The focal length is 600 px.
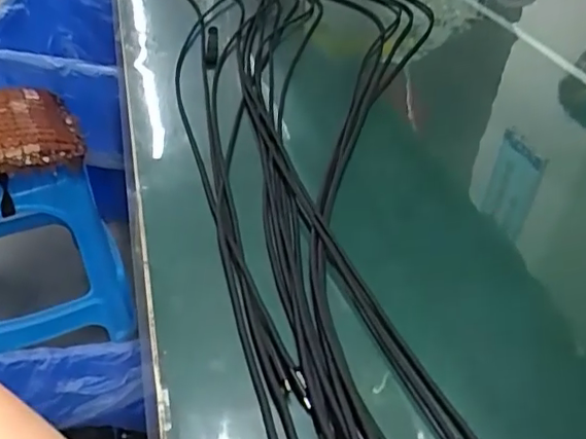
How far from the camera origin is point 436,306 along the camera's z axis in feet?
5.665

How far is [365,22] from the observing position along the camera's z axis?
961 mm

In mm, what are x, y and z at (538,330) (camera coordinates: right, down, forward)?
(690, 314, 1737)

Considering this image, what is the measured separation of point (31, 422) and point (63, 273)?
1245mm

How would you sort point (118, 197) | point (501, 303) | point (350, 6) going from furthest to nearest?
1. point (501, 303)
2. point (118, 197)
3. point (350, 6)

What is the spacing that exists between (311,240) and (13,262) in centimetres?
117.8

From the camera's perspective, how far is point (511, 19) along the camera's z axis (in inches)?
66.41

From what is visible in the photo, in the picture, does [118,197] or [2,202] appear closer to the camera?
[2,202]

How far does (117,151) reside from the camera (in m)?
1.258

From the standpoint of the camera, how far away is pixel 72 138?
1.016 m

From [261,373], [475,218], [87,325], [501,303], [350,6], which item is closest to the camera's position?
[261,373]

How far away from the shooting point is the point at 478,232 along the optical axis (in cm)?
158.7

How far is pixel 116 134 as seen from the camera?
1.204 meters

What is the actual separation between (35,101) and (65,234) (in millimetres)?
423

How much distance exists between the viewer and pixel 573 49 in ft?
6.315

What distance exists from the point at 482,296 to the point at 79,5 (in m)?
1.299

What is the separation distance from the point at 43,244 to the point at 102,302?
292 millimetres

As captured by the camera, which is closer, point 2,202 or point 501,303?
point 2,202

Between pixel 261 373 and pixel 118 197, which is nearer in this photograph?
pixel 261 373

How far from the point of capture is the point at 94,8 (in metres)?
1.350

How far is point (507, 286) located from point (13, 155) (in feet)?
4.296

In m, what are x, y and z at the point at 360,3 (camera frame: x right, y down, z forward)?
(0.105, -0.336, 0.940)

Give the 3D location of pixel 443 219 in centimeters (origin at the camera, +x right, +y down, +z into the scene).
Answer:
(38.6, 0.0, 156.9)
